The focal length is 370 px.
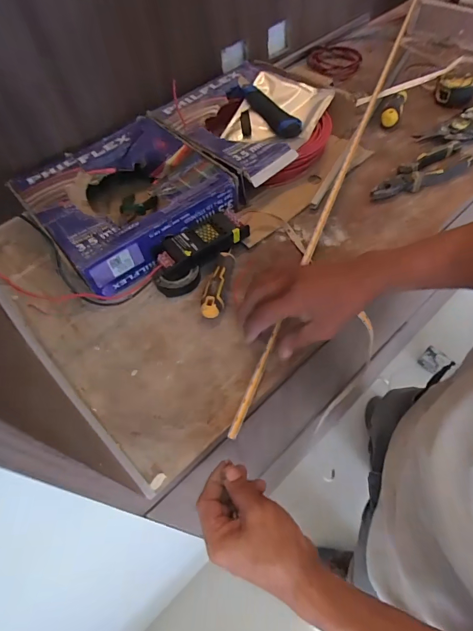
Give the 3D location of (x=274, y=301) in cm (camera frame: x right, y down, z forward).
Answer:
(4.1, -1.5, 40.1)

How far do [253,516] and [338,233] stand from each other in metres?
0.414

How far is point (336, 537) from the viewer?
1.191 m

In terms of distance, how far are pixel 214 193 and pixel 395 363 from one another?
1.126 m

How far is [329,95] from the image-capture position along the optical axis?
0.675 metres

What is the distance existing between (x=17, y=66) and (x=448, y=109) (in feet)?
2.519

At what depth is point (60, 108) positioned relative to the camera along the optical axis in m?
0.620

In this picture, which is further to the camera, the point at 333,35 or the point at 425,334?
the point at 425,334

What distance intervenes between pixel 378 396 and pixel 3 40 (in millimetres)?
1342

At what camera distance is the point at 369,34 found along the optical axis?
0.948 metres

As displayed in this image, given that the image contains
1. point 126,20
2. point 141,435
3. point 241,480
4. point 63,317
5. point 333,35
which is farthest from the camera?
point 333,35

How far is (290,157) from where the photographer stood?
23.39 inches

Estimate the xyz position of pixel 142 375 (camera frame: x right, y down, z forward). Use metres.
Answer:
(-0.118, 0.076, 0.464)

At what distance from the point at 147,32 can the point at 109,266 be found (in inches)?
20.26

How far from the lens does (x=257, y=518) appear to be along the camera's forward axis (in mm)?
331

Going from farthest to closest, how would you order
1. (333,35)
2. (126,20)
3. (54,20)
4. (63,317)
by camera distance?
1. (333,35)
2. (126,20)
3. (54,20)
4. (63,317)

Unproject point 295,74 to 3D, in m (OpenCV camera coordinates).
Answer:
(0.112, -0.459, 0.709)

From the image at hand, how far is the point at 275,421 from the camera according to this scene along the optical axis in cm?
80.5

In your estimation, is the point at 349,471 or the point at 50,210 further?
the point at 349,471

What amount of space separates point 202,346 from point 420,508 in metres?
0.301

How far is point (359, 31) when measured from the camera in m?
0.942

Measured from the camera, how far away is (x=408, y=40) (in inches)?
35.10

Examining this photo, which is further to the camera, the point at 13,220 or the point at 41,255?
the point at 13,220
